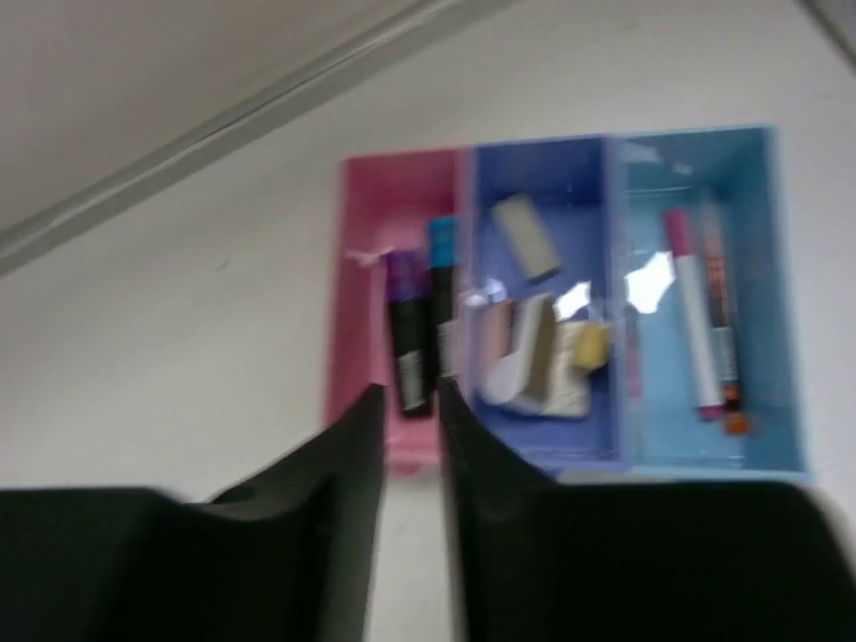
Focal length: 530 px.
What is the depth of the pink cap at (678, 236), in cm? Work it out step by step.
Actual size: about 3.0 cm
Edges: (673, 209), (682, 256)
Size in pixels = sqrt((682 - 673)^2 + (256 - 209)^2) = 48 px
Depth = focal length * actual size / size in pixels = 530 * 3.0 / 48 = 33.1 cm
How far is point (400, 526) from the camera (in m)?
0.321
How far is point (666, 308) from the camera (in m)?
0.310
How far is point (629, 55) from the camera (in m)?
0.356
